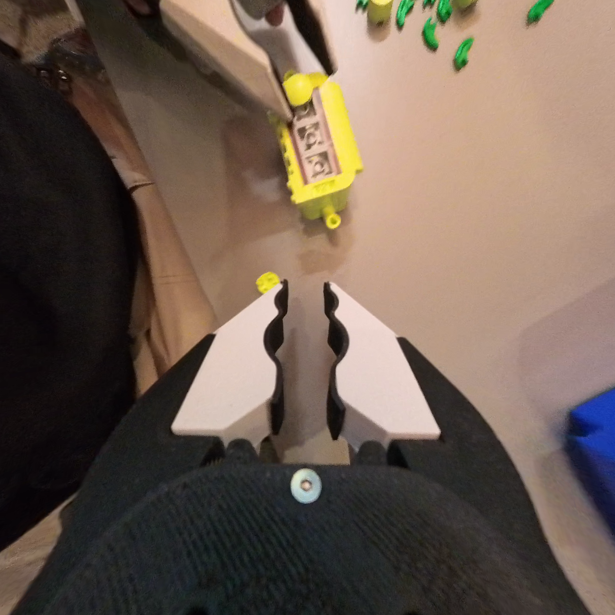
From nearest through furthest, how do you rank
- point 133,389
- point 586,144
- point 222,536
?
point 222,536
point 586,144
point 133,389

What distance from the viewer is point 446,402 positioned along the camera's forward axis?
0.070 meters

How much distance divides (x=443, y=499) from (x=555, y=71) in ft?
0.851

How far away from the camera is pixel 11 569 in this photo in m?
1.007

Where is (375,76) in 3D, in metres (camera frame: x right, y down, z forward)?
(0.046, -0.157, 0.175)

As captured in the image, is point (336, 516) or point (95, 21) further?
point (95, 21)

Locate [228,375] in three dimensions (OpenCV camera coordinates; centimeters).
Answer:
(-2.4, 2.1, 7.7)

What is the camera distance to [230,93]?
183mm

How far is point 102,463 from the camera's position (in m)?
0.057

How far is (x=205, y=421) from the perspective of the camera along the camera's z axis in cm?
6.5

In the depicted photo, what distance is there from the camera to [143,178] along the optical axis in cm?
21.2

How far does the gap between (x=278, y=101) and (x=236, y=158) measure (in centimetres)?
6.6

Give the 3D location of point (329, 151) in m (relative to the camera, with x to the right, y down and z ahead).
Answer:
(0.012, -0.085, 0.141)

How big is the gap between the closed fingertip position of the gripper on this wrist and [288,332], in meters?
0.051

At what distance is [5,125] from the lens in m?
0.155

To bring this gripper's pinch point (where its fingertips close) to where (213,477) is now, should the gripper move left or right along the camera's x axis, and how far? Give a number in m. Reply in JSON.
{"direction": "left", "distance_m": 0.019}

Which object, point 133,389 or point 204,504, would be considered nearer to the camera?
point 204,504

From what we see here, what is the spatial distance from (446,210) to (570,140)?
0.087 metres

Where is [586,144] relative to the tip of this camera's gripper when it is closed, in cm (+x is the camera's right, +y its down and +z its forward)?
(18.1, -9.1, 1.4)

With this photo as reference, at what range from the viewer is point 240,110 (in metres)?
0.183

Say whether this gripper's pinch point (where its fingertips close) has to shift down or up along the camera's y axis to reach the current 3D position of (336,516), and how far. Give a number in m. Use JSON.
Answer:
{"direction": "down", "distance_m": 0.052}

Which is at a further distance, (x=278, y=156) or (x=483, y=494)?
(x=278, y=156)

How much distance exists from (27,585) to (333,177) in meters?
1.803

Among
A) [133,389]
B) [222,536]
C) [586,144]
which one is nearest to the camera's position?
[222,536]

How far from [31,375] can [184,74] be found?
220mm

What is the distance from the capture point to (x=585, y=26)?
0.535 feet

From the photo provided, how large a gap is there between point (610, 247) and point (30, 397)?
1.211ft
